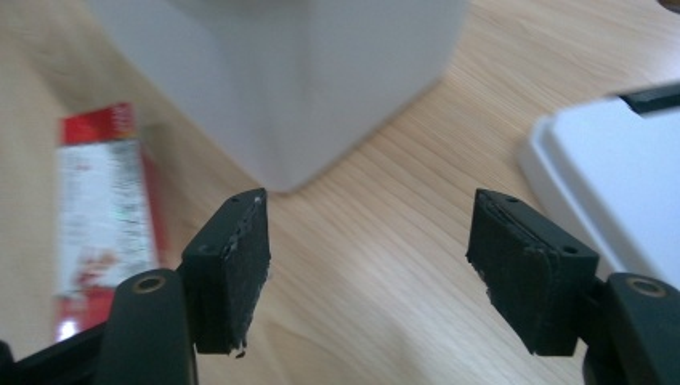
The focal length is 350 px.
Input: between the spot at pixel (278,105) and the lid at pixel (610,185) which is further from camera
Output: the lid at pixel (610,185)
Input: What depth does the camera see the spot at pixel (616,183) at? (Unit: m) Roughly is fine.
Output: 0.16m
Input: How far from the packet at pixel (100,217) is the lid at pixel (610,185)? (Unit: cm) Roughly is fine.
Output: 24cm
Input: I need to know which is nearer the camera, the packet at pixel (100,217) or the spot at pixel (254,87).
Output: the spot at pixel (254,87)
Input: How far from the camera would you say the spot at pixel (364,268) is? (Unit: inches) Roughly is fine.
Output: 7in
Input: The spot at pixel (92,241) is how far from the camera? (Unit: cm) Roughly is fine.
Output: 16cm
